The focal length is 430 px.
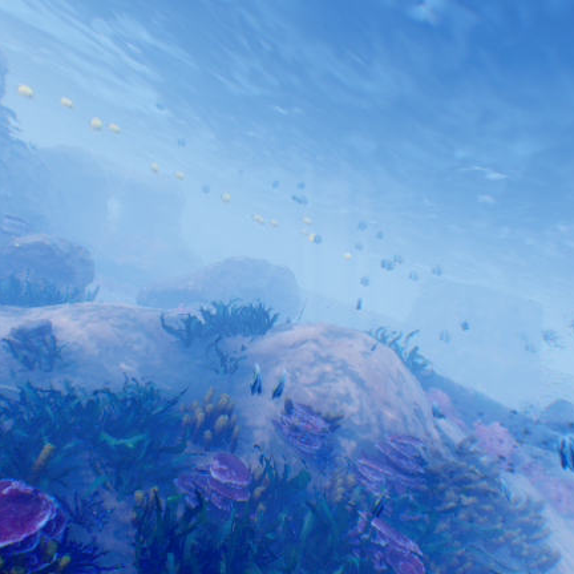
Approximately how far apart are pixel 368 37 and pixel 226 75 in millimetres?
8538

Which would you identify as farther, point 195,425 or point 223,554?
point 195,425

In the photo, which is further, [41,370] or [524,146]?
[524,146]

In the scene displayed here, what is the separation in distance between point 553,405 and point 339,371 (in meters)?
10.7

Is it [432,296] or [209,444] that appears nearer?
[209,444]

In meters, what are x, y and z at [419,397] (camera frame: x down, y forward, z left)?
(2.86, 11.30, -3.36)

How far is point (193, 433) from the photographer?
27.3 ft

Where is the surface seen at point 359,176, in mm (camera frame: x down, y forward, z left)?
(-6882, 26841, -4386)

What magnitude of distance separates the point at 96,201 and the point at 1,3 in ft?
40.4

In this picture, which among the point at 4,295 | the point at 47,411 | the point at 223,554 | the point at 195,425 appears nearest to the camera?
the point at 223,554

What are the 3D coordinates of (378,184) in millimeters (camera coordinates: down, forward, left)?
(-6399, 26986, -5545)

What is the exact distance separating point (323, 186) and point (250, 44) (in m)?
15.6

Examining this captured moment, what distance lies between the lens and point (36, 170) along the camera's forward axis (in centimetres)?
2114

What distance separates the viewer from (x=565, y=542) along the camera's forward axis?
12.5m

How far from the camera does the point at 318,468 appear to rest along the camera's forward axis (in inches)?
339

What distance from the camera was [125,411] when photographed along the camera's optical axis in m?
7.68

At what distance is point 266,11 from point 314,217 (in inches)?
1130

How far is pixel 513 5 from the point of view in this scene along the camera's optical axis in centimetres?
1110

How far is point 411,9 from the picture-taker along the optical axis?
12.4m

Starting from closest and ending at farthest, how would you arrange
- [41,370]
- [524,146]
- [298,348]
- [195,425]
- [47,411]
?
[47,411], [195,425], [41,370], [298,348], [524,146]

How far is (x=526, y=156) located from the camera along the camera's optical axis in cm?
1765

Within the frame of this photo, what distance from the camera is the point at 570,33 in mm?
11349

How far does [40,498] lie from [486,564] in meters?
7.92
